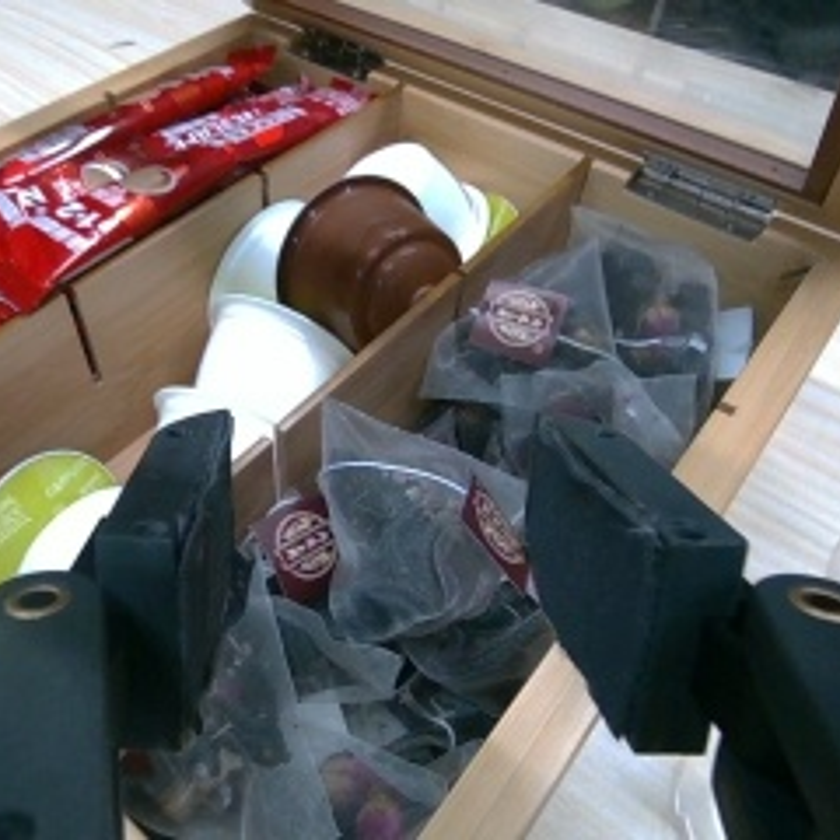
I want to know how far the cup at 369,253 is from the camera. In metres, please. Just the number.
0.195
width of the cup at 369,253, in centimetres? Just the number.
4.2
